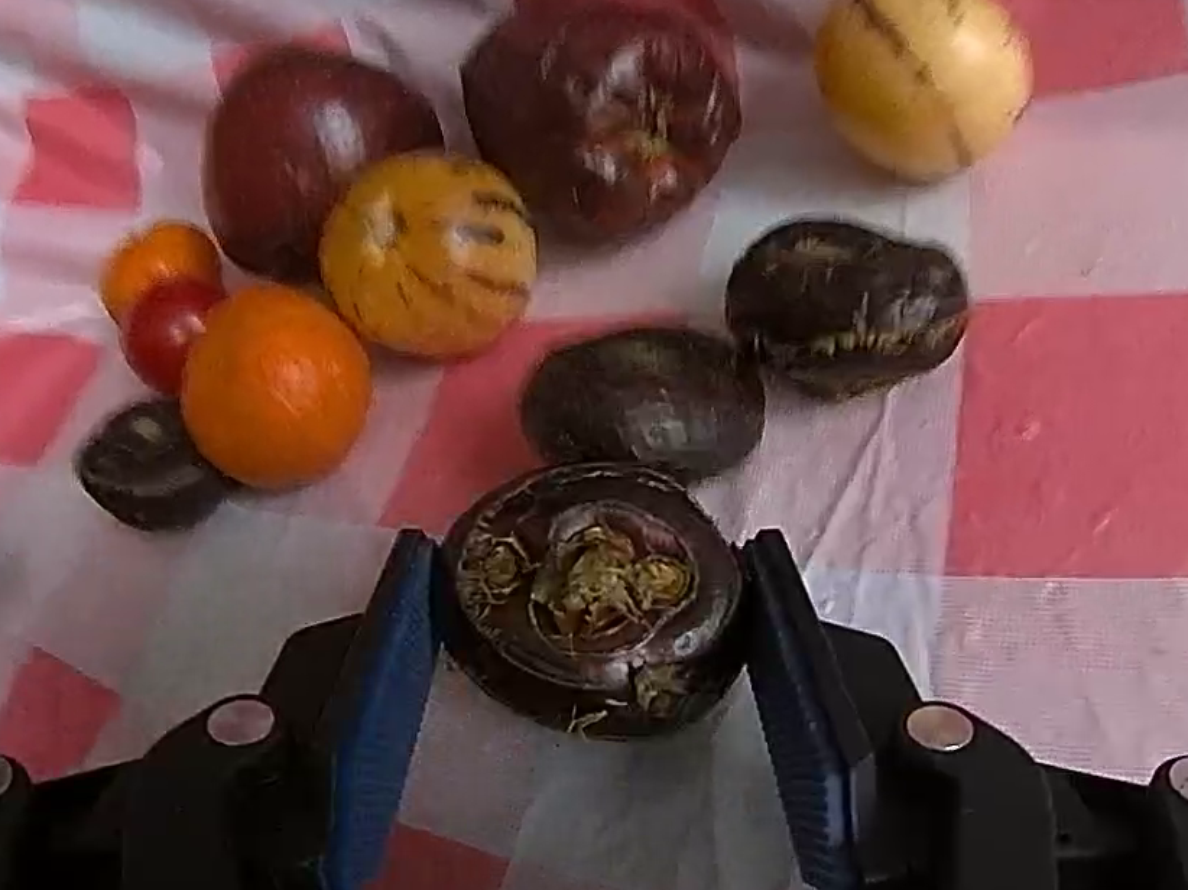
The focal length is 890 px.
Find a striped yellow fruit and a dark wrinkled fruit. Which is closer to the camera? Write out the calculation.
Striped yellow fruit: pixel (924, 67), depth ≈ 15.8 cm
Dark wrinkled fruit: pixel (843, 308), depth ≈ 13.7 cm
Depths: 13.7 < 15.8
Closer: dark wrinkled fruit
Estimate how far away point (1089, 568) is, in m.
0.113
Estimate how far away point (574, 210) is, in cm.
19.2
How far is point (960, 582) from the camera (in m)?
0.122
